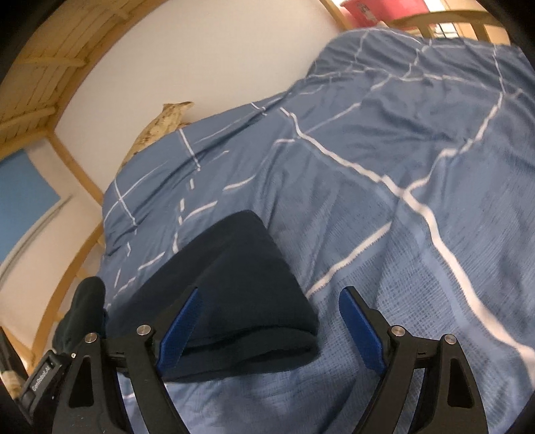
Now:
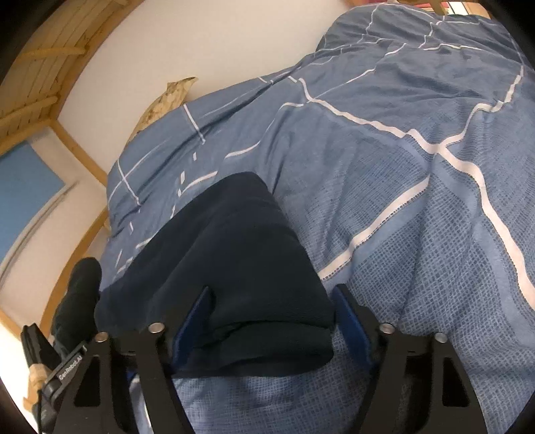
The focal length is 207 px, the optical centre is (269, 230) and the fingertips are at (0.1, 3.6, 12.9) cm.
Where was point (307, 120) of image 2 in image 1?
[298, 158]
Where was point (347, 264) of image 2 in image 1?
[327, 284]
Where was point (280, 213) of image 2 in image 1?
[275, 247]
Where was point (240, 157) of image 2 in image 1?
[237, 189]
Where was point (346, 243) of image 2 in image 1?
[328, 271]
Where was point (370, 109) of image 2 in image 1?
[353, 149]
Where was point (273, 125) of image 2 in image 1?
[267, 160]
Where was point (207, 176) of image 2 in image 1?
[207, 206]
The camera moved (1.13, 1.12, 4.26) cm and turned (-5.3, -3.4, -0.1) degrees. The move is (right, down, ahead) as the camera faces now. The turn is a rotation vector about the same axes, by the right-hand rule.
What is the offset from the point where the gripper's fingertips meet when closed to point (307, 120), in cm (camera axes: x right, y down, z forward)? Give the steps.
Same point in image 1: (298, 158)
Lens distortion: too large to triangulate
Depth ≈ 26.6 cm
Right of the camera ≈ 5.4 cm
Down from the camera ≈ -16.0 cm
From the fingertips = (right, down, depth) - fingertips = (5.4, -16.0, 26.6) - (0.1, 3.6, 12.9) = (5.3, -19.6, 13.7) cm
If I closed now, would that point be between the fingertips? no
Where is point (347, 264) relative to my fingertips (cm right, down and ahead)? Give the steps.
Same point in image 1: (327, 284)
Lens distortion: small
With the camera's turn undone = (327, 284) rotated by (5.3, 3.4, 0.1) degrees = (339, 265)
Shift in x = 339 - 347 = -8 px, too small to triangulate
Depth ≈ 11.2 cm
Right of the camera ≈ 4.5 cm
Down from the camera ≈ 2.0 cm
From the fingertips = (right, down, depth) - fingertips = (4.5, 2.0, 11.2) - (0.1, 3.6, 12.9) = (4.4, -1.6, -1.7) cm
If I closed now, would that point be between the fingertips? no
